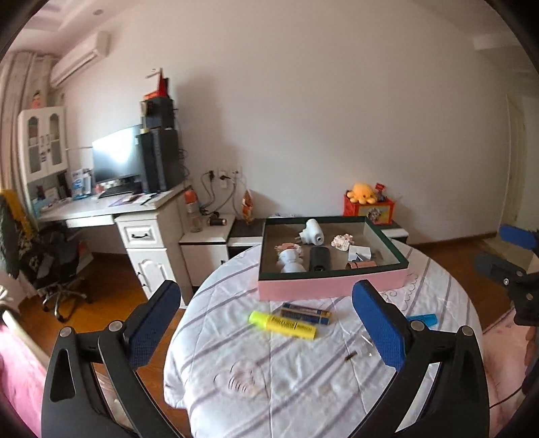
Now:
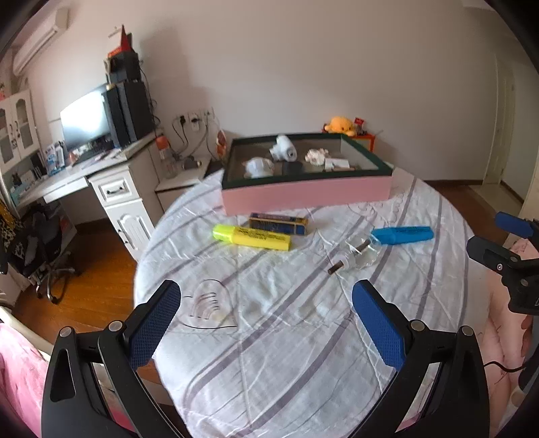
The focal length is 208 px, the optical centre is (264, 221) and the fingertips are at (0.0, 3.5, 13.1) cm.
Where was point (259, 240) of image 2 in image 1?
[289, 329]
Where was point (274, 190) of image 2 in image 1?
[303, 283]
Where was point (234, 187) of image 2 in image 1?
[269, 279]
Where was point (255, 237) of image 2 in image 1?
[286, 325]
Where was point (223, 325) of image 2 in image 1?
[257, 397]
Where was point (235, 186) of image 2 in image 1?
[270, 279]
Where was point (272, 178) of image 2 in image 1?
[302, 274]
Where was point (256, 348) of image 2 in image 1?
[283, 415]
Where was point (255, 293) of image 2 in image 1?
[284, 373]
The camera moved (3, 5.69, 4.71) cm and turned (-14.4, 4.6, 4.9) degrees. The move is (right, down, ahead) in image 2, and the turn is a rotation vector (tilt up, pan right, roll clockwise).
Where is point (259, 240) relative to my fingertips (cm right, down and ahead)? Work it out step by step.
In image 1: (289, 329)
Lens distortion: too large to triangulate
Depth by eye ≈ 25.2 cm
Right of the camera = (x - centre x) * depth / focal length = (259 - 264) * 25.2 / 208 = -0.6 cm
Down from the camera = (y - centre y) * depth / focal length = (240 - 221) * 25.2 / 208 = 2.3 cm
Offset = (right, down, depth) - fingertips = (-0.6, 2.3, 25.2) - (0.0, 3.5, 13.1) = (-0.6, -1.2, 12.1) cm
Would closing now pinch that exact spot? no
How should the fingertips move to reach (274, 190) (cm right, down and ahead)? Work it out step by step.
In image 1: (303, 283)
Lens distortion: too large to triangulate
Depth by eye ≈ 29.6 cm
Right of the camera = (x - centre x) * depth / focal length = (274 - 264) * 29.6 / 208 = 1.4 cm
Down from the camera = (y - centre y) * depth / focal length = (190 - 221) * 29.6 / 208 = -4.4 cm
Offset = (right, down, depth) - fingertips = (1.4, -4.4, 29.6) - (0.0, 3.5, 13.1) = (1.4, -7.9, 16.5) cm
Would closing now pinch that exact spot? no
